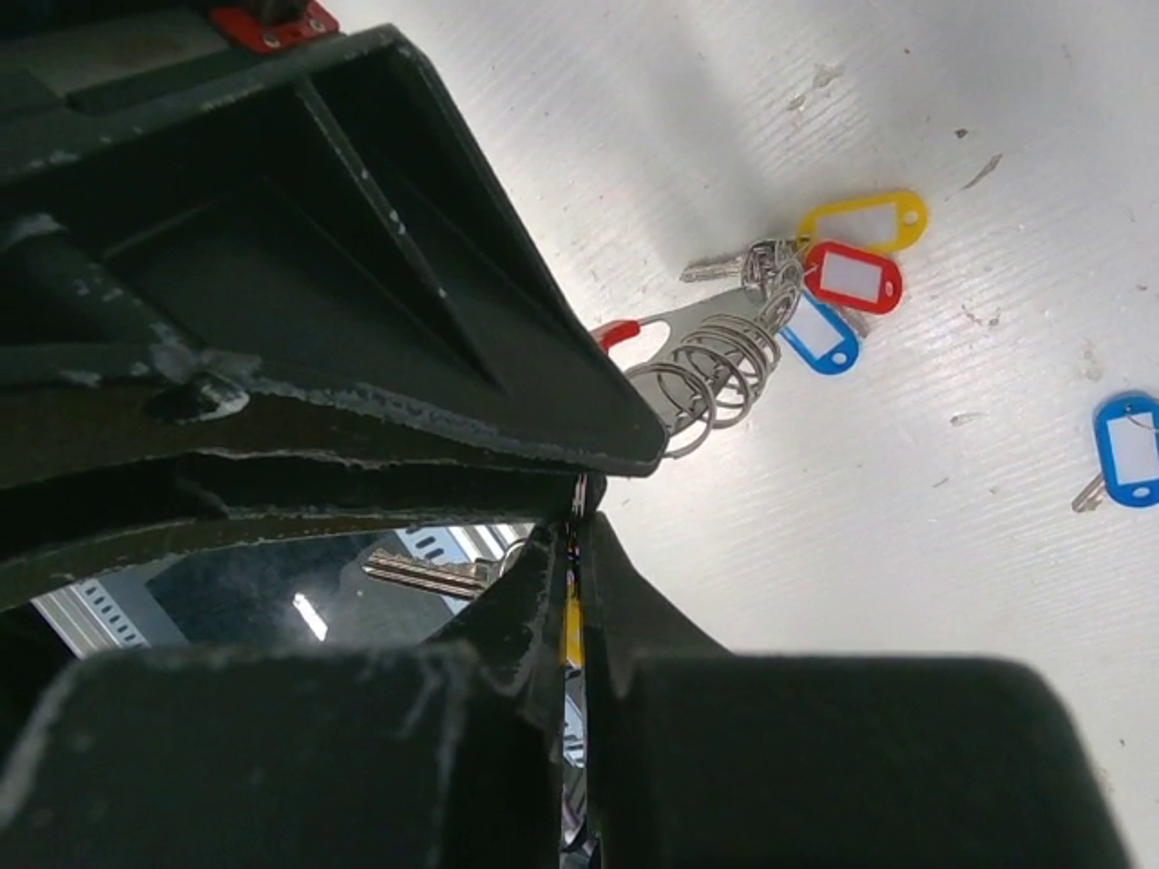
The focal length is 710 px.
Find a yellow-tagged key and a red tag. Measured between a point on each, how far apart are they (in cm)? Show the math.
Yellow-tagged key: at (888, 221), depth ≈ 27.3 cm
Red tag: at (846, 276), depth ≈ 28.4 cm
Difference in the image plane ≈ 2.3 cm
Depth difference = 28.4 - 27.3 = 1.1 cm
Distance = sqrt(difference in the image plane^2 + depth difference^2) = sqrt(2.3^2 + 1.1^2) = 2.5 cm
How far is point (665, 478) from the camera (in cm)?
35.5
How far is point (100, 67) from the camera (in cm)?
7.5
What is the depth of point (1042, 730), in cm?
3.2
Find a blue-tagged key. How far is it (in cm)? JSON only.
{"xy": [1129, 417], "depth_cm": 26.4}
